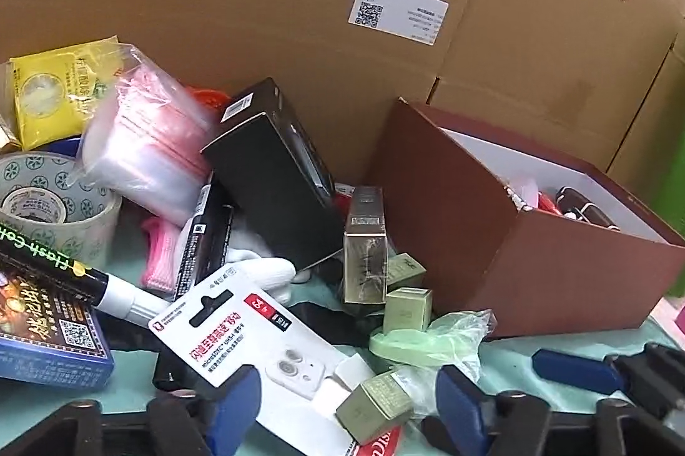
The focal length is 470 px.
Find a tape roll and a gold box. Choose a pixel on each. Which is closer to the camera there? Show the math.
Tape roll: pixel (44, 207), depth: about 20.1 cm
Gold box: pixel (366, 251), depth: about 23.4 cm
Comparison: 20.1 < 23.4
Answer: tape roll
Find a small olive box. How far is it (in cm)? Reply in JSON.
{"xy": [375, 403], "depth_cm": 19.6}
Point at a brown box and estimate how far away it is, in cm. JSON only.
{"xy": [512, 263], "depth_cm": 27.1}
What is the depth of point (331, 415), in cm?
20.5
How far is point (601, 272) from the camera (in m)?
0.314
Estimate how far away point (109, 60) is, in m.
0.254
